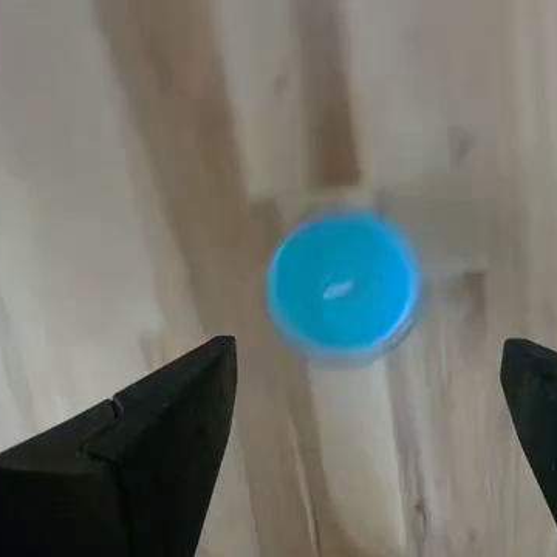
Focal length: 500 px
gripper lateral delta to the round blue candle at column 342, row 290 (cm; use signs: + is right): -0.5
